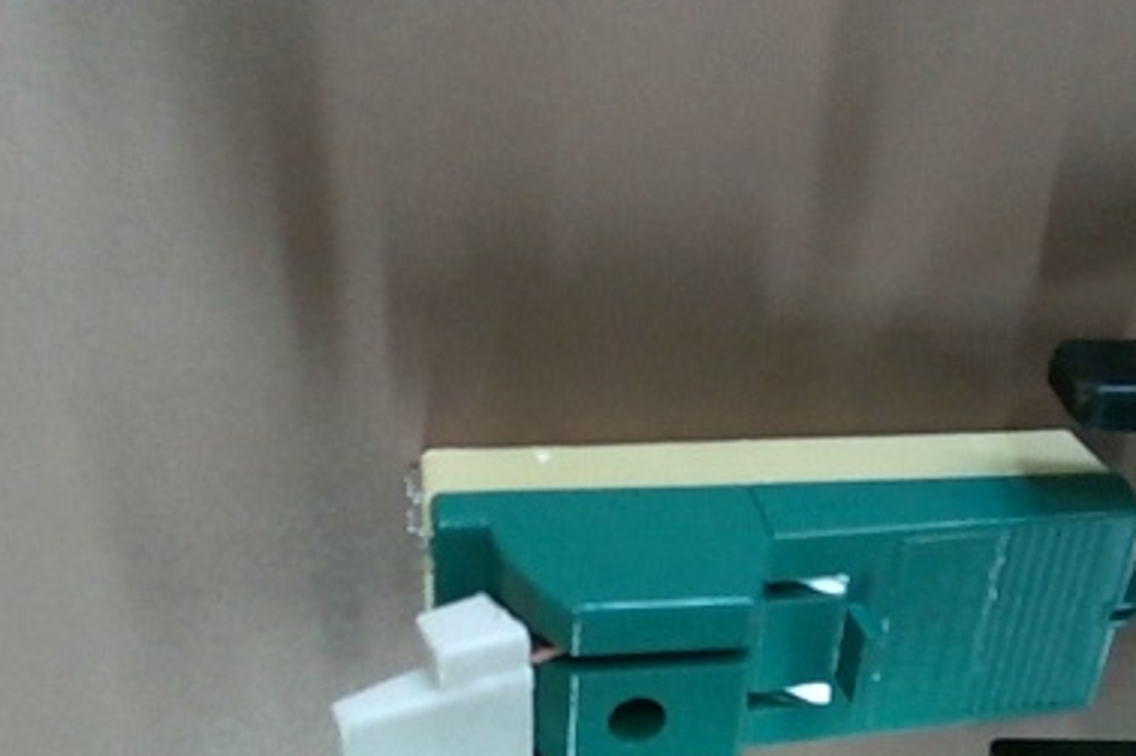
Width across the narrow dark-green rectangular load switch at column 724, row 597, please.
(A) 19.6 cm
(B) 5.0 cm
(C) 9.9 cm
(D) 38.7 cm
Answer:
(B)
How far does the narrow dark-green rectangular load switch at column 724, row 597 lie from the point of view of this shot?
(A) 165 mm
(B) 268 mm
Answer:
(A)
